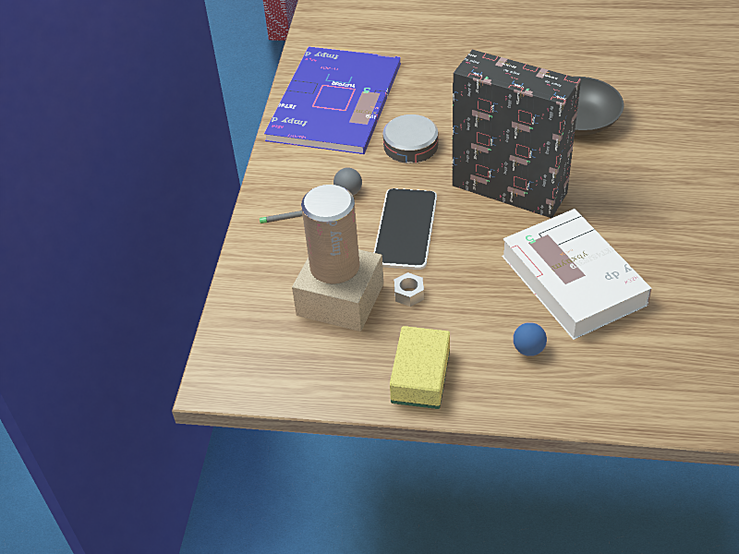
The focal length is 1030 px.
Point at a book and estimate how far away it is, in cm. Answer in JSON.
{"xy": [575, 273], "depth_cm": 137.1}
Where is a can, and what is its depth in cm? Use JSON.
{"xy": [331, 234], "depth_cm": 127.6}
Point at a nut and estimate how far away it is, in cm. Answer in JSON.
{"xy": [408, 283], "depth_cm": 141.1}
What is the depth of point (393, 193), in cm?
153.5
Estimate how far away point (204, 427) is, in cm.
224.1
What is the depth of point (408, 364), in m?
1.277
